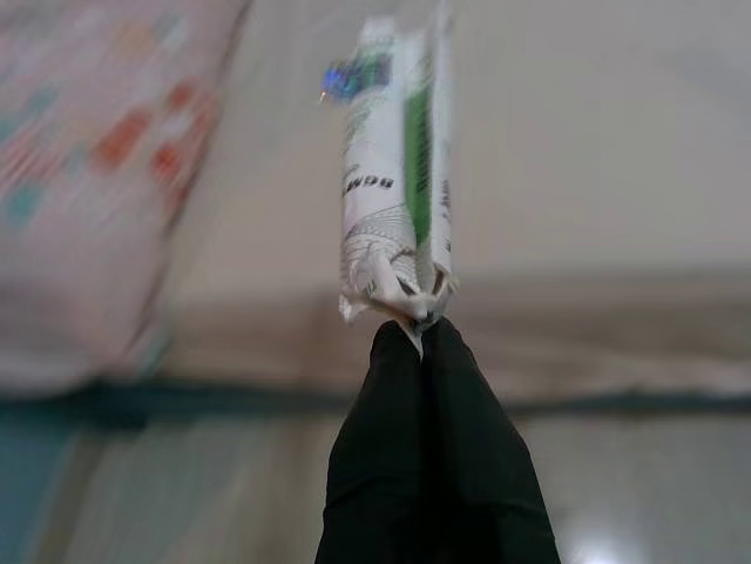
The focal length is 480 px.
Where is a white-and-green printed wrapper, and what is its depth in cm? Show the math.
Pixel: (397, 200)
Endpoints: (344, 174), (448, 176)
Size in the image = √((448 - 344)² + (176 - 174)²) = 104 px
True size ≈ 2.9 cm
Depth = focal length × true size / size in the image = 480 × 2.9 / 104 = 13.4 cm
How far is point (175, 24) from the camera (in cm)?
54.4
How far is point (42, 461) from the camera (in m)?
0.78
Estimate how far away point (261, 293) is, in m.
0.46
